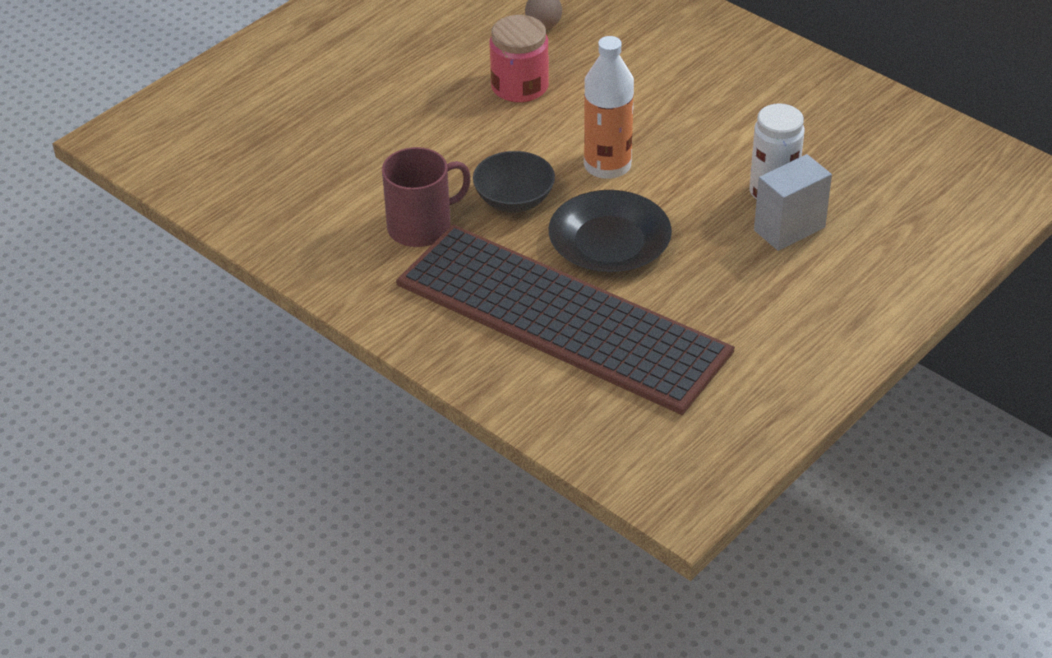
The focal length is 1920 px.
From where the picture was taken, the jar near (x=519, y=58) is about 274cm away.
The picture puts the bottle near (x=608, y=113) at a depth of 260cm.
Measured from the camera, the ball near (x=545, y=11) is 289cm away.
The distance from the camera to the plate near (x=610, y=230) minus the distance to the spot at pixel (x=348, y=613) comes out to -39cm.
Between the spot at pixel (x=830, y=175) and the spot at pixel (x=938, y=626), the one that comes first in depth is the spot at pixel (x=830, y=175).
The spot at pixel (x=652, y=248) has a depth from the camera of 256cm.
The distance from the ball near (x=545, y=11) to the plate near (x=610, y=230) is 46cm.
